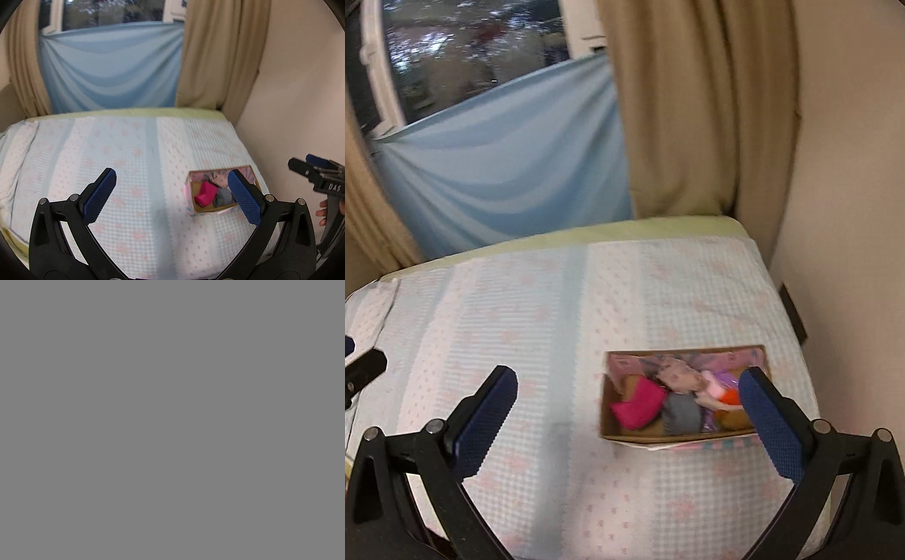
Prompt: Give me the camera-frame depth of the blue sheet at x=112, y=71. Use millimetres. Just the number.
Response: 758

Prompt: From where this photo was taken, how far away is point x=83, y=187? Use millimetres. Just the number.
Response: 441

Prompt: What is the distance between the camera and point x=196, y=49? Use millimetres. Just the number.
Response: 615

